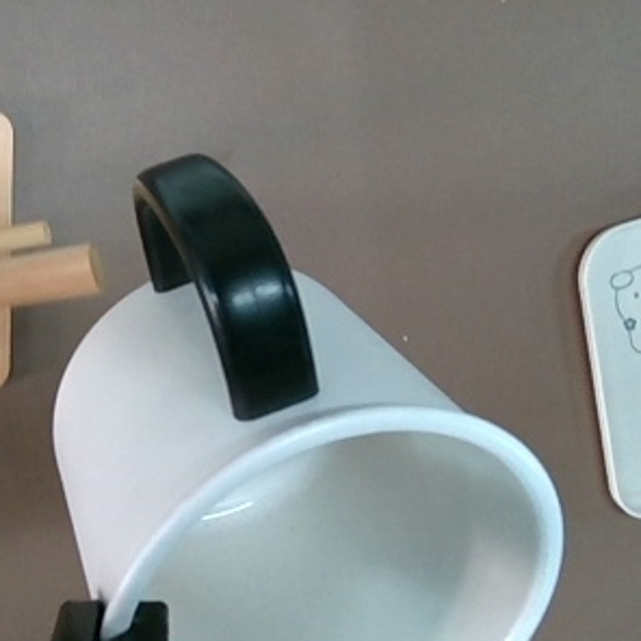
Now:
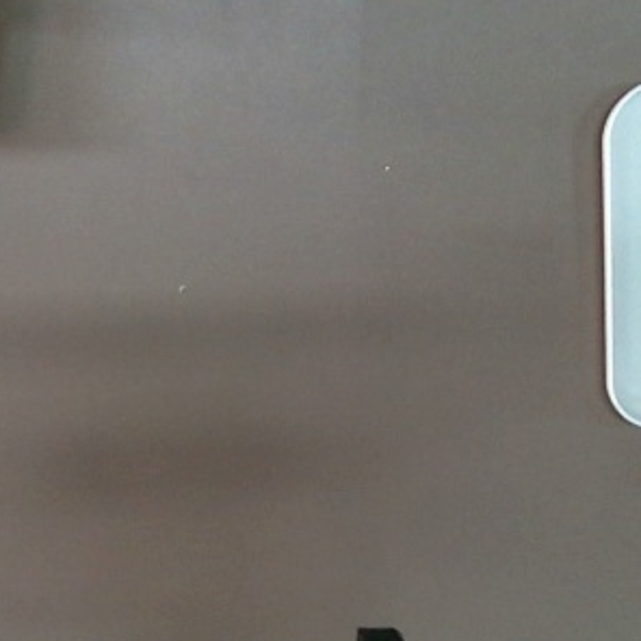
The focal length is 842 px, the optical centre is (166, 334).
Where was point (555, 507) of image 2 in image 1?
[583, 602]
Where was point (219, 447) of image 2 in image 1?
hidden
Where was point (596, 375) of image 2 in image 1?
[601, 482]
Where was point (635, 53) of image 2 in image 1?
[592, 205]
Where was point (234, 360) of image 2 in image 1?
hidden
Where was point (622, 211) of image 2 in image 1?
[601, 339]
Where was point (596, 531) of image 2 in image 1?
[618, 613]
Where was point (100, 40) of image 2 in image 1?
[131, 265]
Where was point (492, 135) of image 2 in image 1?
[490, 293]
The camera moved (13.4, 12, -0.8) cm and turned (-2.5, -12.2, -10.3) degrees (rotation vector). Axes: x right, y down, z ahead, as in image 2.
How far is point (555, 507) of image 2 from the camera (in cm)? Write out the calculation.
In image 1: (583, 602)
Lens distortion: small
Corrected for the turn = (583, 602) rotated by (2.5, 12.2, 10.3) degrees = (764, 691)
Disparity in x = 764 - 555 = 209 px
Pixels from centre = 764 - 166 = 598 px
Depth = (focal length × move right - pixels from centre × move ahead) / disparity = (842 × 13.4 - 598 × (-0.8)) / 209 = (11282.8 - (-478.4)) / 209 = 11761.2 / 209 = 56.3 cm
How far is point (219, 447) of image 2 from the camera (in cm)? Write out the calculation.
In image 1: hidden, so can't triangulate
Depth ≈ 55.7 cm
